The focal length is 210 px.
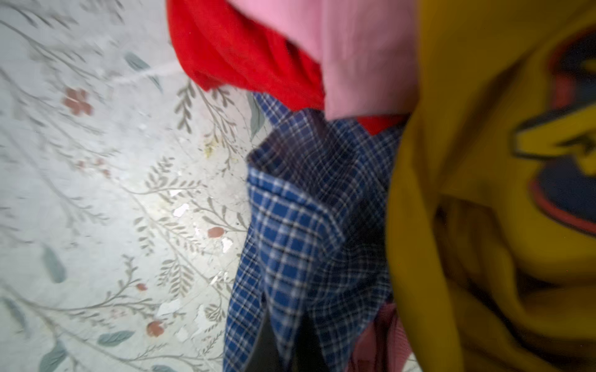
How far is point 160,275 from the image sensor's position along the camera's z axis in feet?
0.46

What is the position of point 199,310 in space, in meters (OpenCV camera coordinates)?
(-0.064, 0.087, 0.150)

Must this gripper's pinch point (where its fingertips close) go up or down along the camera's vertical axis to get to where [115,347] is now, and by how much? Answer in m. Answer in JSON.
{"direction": "down", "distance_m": 0.059}

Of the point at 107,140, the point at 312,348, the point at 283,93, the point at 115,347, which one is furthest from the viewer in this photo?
the point at 115,347

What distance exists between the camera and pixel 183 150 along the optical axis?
0.420ft

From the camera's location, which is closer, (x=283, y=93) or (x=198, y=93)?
(x=283, y=93)

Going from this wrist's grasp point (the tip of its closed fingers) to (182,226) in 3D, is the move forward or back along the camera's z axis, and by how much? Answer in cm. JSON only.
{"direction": "forward", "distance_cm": 4.3}

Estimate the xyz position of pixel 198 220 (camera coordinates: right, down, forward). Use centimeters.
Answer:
(-5.9, 2.4, 13.8)

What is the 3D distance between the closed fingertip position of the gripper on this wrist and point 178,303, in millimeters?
97

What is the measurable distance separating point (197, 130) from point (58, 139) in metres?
0.07

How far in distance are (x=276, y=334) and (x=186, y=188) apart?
0.321 ft

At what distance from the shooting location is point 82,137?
0.12 meters

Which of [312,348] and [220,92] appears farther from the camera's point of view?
[220,92]

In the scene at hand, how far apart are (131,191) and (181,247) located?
0.04 m

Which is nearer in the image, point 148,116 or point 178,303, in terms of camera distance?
point 148,116

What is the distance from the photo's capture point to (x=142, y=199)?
0.13 m

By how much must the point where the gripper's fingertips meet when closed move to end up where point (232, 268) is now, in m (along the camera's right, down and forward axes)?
(-0.038, 0.007, 0.054)

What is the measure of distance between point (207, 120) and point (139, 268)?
102 millimetres

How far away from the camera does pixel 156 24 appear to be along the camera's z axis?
11.3cm

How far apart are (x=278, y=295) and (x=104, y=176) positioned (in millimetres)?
124

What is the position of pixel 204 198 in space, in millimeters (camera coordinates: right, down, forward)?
(-54, 11, 136)

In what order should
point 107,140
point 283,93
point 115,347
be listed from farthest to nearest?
point 115,347
point 107,140
point 283,93

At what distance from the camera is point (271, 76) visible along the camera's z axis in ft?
0.29

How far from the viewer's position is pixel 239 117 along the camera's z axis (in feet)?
0.42

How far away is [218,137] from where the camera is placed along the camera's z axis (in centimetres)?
13.0

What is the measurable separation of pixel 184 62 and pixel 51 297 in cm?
16.1

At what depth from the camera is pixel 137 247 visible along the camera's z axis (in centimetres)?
13.5
